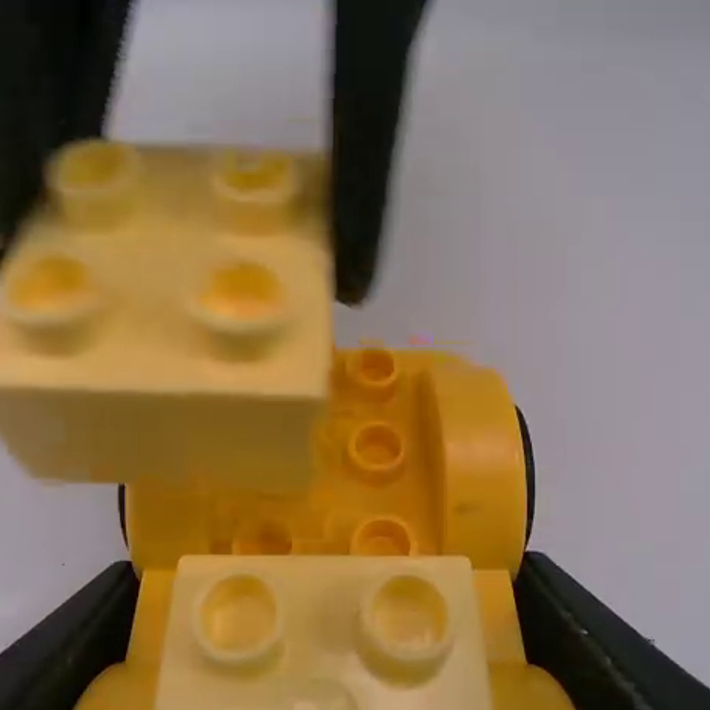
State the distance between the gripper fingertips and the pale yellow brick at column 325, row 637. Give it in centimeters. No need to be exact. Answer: 3 cm
